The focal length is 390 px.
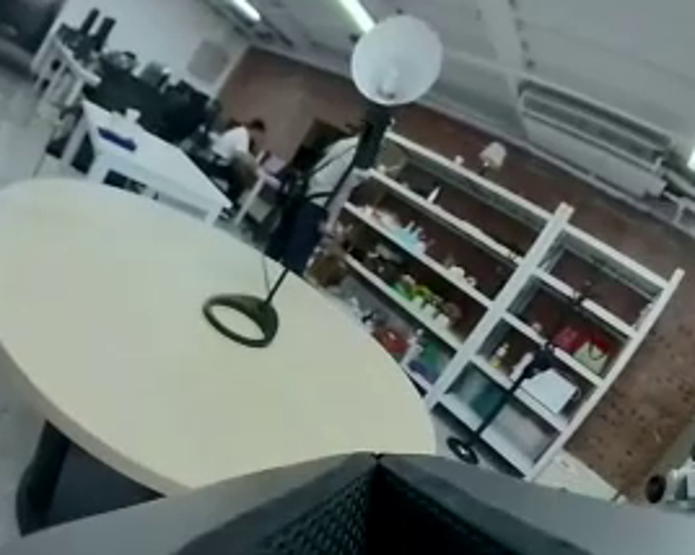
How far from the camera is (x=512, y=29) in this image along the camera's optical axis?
2.496 metres

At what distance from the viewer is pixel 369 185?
14.288ft

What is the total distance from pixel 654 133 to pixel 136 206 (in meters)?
3.286

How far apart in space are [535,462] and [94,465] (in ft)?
9.828

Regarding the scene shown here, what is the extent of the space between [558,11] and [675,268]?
2306mm

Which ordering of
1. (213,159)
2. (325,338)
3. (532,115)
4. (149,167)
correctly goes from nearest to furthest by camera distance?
(325,338), (149,167), (532,115), (213,159)

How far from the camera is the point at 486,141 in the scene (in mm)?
3897

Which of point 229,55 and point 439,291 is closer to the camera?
point 439,291

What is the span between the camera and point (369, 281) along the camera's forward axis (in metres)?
3.970

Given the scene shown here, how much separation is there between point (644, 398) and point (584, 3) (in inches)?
118.43

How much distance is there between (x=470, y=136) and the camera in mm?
4002

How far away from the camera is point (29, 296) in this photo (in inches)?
16.10

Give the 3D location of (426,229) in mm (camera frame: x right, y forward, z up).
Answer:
(803, 3903, 489)

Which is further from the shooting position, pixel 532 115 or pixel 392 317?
pixel 392 317

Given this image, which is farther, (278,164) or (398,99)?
(278,164)

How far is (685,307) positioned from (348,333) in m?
3.221

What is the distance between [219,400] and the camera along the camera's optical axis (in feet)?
1.597

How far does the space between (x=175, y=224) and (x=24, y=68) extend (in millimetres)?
5924

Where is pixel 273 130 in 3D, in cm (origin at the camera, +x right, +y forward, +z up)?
(-103.7, 520.1, 203.2)

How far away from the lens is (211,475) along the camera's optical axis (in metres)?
0.365

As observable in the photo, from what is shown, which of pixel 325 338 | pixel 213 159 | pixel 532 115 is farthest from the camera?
pixel 213 159

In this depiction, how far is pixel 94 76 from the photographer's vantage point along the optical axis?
9.395 ft

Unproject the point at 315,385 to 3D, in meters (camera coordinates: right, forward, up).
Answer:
(-0.059, 0.689, -0.193)
